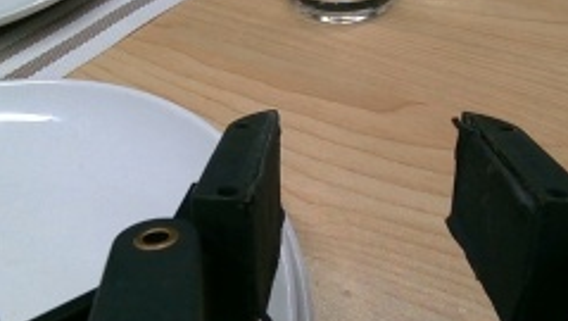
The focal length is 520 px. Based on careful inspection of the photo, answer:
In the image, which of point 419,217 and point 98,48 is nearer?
point 419,217

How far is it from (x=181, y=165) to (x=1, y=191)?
0.065 m

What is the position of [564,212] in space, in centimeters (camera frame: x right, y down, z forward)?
(3.8, 0.7, 6.7)

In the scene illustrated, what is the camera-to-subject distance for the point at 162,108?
0.179m

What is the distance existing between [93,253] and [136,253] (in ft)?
0.340

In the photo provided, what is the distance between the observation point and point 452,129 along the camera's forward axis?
0.633 ft

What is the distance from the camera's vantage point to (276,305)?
0.130 meters

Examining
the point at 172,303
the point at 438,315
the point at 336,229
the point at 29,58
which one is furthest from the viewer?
the point at 29,58

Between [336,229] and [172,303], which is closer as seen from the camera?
[172,303]

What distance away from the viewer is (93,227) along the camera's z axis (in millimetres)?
171

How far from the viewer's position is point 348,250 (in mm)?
159

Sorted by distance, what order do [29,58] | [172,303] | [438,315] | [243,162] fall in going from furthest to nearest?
[29,58] → [438,315] → [243,162] → [172,303]

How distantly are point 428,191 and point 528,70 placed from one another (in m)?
0.087

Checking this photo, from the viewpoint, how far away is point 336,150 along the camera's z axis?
0.190m

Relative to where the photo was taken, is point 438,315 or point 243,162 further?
point 438,315

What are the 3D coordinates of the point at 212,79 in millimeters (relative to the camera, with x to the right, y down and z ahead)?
(-31, -36, 230)

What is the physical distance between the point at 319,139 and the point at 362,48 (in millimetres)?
65

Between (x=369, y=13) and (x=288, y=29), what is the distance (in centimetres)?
4.1

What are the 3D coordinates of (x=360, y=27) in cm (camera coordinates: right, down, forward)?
(3.8, -6.6, 25.1)

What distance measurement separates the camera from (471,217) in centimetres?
9.0

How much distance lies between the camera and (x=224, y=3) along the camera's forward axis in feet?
0.917

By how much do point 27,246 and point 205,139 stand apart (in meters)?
0.064

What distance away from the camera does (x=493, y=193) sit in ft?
0.265
